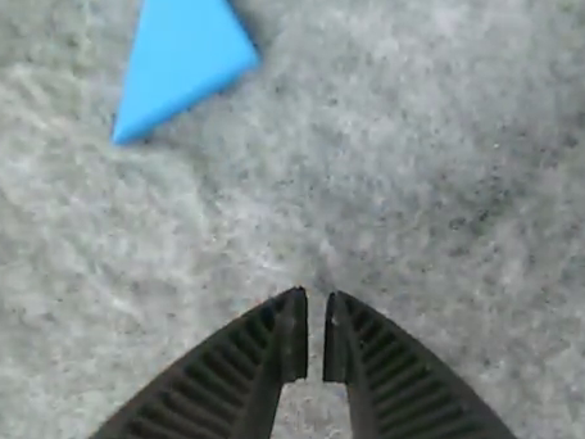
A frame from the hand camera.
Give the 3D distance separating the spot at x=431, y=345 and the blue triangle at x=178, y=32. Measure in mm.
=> 90 mm.
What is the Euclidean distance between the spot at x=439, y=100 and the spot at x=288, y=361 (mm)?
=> 66 mm.
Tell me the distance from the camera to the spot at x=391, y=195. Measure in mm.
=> 132 mm.
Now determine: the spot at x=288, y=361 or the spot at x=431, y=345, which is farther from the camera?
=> The spot at x=431, y=345.
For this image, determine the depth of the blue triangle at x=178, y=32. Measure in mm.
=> 120 mm.
